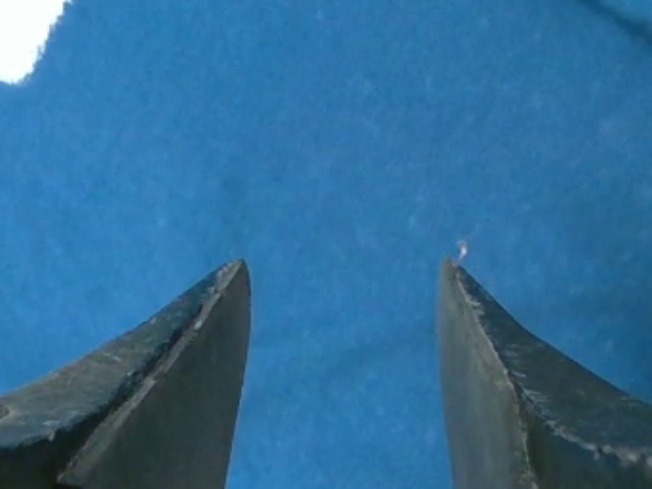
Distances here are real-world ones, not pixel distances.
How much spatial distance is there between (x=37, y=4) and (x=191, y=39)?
6.7 cm

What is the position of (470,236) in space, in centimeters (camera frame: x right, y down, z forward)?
(4.7, -0.3, 24.2)

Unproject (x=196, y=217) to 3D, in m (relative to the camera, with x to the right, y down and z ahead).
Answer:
(-0.047, -0.010, 0.276)

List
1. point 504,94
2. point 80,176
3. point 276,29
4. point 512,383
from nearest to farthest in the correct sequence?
point 512,383 < point 504,94 < point 276,29 < point 80,176

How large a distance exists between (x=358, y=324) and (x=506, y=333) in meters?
0.158

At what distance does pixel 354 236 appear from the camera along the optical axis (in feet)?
0.840

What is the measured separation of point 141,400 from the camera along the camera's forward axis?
0.085 metres

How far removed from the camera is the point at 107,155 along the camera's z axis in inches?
11.19

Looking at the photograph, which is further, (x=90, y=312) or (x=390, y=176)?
(x=90, y=312)

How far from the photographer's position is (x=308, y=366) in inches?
10.67

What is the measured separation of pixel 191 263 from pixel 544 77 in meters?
0.142

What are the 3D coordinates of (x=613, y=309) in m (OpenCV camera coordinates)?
(0.090, 0.020, 0.231)

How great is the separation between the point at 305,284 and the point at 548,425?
197mm

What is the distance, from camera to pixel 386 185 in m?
0.248

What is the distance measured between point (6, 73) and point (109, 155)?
5.5 cm

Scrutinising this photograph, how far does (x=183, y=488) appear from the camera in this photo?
0.103 m

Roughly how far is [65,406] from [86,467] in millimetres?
14

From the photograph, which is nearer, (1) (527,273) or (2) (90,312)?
(1) (527,273)

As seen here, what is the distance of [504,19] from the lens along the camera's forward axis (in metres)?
0.224

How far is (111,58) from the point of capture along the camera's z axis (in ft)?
0.902

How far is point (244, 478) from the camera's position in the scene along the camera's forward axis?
0.289 meters

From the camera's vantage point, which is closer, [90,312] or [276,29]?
[276,29]

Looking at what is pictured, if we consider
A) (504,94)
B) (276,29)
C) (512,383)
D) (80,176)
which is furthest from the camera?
(80,176)
